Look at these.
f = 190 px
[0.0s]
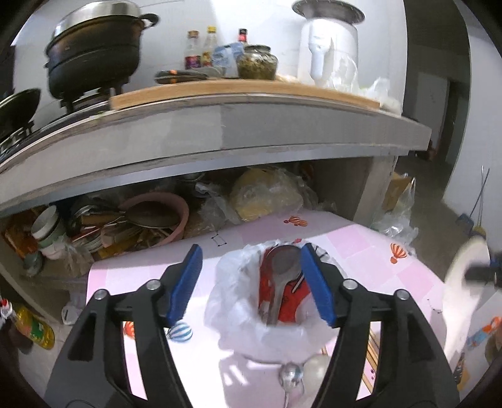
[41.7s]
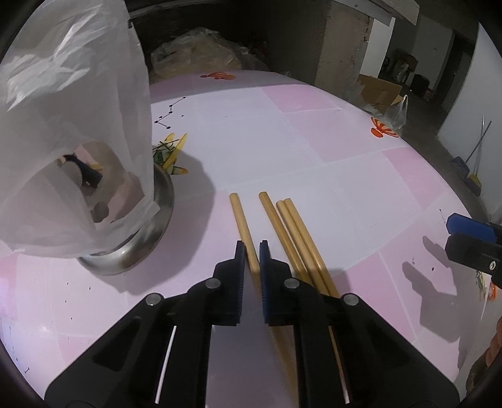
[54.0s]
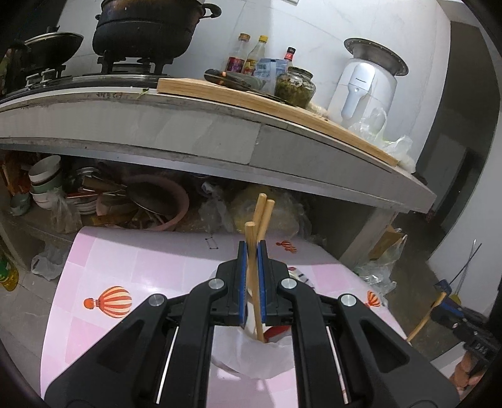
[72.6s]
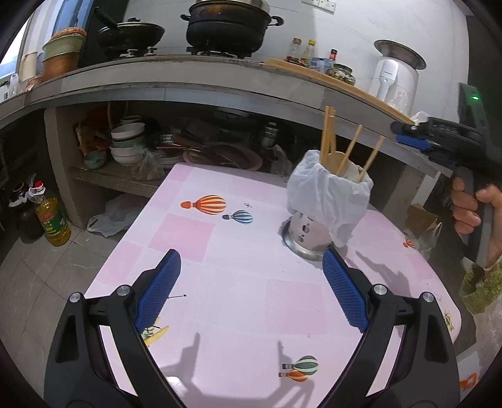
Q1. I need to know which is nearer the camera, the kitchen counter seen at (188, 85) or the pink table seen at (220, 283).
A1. The pink table.

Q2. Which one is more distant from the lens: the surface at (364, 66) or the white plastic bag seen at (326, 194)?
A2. The surface at (364, 66).

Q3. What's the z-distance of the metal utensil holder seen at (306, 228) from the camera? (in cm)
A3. Around 32.4 centimetres.

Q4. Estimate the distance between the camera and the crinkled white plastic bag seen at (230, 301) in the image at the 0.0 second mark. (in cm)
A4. Around 14.7 centimetres.

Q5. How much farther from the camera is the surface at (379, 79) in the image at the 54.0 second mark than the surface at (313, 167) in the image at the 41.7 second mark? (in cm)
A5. 27.7 centimetres.

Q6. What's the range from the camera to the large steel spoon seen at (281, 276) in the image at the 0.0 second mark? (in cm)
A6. Around 21.2 centimetres.

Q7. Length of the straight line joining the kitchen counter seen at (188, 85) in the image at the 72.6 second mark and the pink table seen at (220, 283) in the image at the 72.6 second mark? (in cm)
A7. Around 39.7 centimetres.

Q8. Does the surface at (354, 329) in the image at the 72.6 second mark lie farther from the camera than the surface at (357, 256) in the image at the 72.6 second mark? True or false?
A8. False.

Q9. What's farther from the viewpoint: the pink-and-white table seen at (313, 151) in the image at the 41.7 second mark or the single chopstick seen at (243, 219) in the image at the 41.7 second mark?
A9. The pink-and-white table.

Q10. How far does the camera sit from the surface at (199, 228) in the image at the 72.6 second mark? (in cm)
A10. Around 34.5 centimetres.

